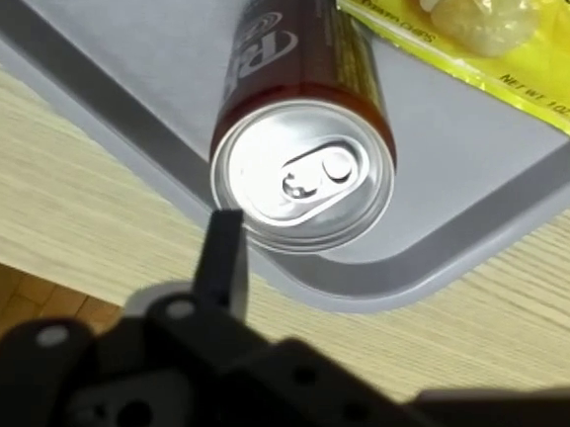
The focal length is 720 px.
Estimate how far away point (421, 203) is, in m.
0.346
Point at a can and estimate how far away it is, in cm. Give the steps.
Location: (301, 138)
Edge pixels: (217, 118), (386, 118)
Size in pixels = 386 - 217 = 169 px
True size ≈ 4.9 cm
Depth = focal length · true size / size in pixels = 720 · 4.9 / 169 = 20.9 cm
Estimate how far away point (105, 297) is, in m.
0.379
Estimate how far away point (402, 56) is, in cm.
30.6
